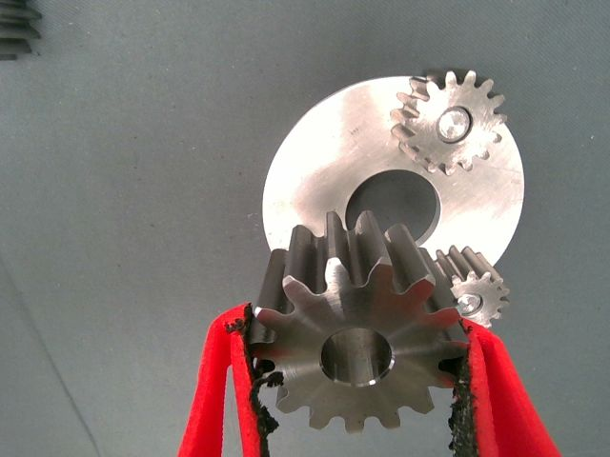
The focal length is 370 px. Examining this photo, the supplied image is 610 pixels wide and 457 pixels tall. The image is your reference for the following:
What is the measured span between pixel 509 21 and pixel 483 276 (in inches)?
4.69

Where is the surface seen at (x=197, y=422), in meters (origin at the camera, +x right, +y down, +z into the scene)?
(-0.019, 0.032, 0.063)

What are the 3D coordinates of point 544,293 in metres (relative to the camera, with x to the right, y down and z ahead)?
(0.148, 0.038, 0.234)

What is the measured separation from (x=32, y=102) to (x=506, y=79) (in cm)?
22.8

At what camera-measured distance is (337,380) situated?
86 mm

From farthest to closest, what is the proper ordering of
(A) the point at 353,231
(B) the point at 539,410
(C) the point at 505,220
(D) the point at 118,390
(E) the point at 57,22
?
(B) the point at 539,410 → (D) the point at 118,390 → (C) the point at 505,220 → (E) the point at 57,22 → (A) the point at 353,231

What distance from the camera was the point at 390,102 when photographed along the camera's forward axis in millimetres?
174

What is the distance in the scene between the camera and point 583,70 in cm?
17.6

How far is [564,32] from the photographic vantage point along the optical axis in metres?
0.169

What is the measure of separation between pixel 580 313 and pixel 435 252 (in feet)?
0.395

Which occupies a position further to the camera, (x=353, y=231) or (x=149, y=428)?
(x=149, y=428)

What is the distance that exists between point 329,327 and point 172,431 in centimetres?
27.1

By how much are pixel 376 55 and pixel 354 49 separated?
0.011 m

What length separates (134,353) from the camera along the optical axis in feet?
0.821

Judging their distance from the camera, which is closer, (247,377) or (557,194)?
(247,377)

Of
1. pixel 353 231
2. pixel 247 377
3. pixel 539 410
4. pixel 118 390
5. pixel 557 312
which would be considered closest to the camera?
pixel 247 377

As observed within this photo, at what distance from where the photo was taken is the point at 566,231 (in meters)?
0.214

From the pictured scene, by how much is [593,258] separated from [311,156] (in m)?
0.182

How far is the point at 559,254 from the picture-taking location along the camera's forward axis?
0.221 metres

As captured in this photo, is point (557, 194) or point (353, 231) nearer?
point (353, 231)

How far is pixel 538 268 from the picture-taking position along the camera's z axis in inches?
8.85

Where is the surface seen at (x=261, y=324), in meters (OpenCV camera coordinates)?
(-0.011, 0.020, 0.082)

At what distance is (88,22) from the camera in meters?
0.163
